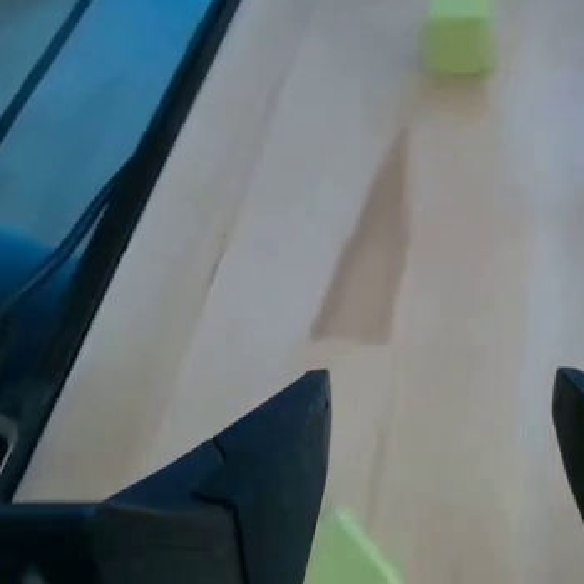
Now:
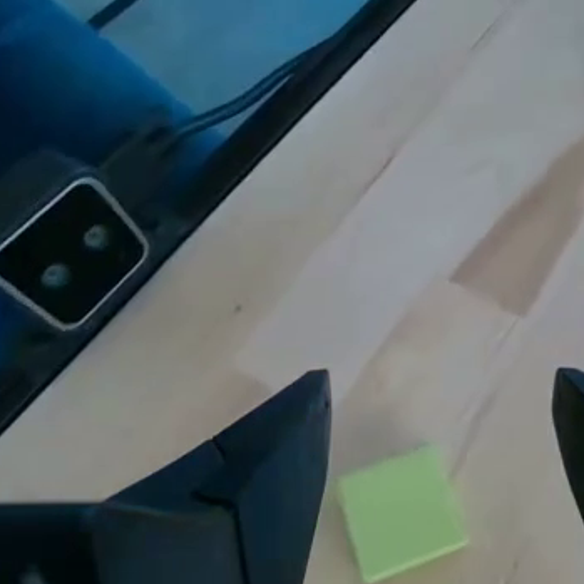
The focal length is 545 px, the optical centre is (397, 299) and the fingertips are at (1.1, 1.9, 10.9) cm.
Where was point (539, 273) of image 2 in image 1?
[389, 297]
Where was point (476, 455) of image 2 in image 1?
[385, 498]
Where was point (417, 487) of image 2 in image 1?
[339, 554]
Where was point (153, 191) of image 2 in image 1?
out of view
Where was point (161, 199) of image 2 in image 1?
[18, 371]
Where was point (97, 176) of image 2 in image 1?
out of view
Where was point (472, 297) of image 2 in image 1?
[336, 343]
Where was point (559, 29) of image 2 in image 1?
[336, 61]
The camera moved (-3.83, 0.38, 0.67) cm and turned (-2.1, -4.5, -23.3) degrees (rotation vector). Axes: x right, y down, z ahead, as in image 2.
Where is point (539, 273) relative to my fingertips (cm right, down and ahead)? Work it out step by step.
In image 1: (389, 297)
Lens distortion: small
Corrected for the turn = (389, 297) rotated by (2.1, 4.5, 23.3) degrees = (436, 283)
Shift in x = 436 − 539 = -103 px
Pixels from centre = 436 − 397 = 39 px
Depth = (focal length × move right − pixels from centre × move ahead) / shift = (545 × (-3.83) − 39 × 0.67) / (-103) = (-2087.35 − 26.13) / (-103) = -2113.48 / (-103) = 20.5 cm
Right of the camera = (x − centre x) × depth / focal length = (539 − 397) × 20.5 / 545 = 5.3 cm
Down from the camera = (y − centre y) × depth / focal length = (273 − 299) × 20.5 / 545 = -1.0 cm
From the fingertips = (right, down, depth) − fingertips = (5.3, -1.0, 20.5) − (1.1, 1.9, 10.9) = (4.2, -2.9, 9.6) cm
Between the fingers? no
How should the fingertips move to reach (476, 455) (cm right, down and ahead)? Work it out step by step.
In image 1: (385, 498)
Lens distortion: small
Corrected for the turn = (385, 498) rotated by (2.1, 4.5, 23.3) degrees = (354, 463)
Shift in x = 354 − 476 = -122 px
Pixels from centre = 354 − 397 = -43 px
Depth = (focal length × move right − pixels from centre × move ahead) / shift = (545 × (-3.83) − (-43) × 0.67) / (-122) = (-2087.35 − (-28.81)) / (-122) = -2058.54 / (-122) = 16.9 cm
Right of the camera = (x − centre x) × depth / focal length = (476 − 397) × 16.9 / 545 = 2.4 cm
Down from the camera = (y − centre y) × depth / focal length = (455 − 299) × 16.9 / 545 = 4.8 cm
From the fingertips = (right, down, depth) − fingertips = (2.4, 4.8, 16.9) − (1.1, 1.9, 10.9) = (1.3, 2.9, 6.0) cm
Between the fingers? no
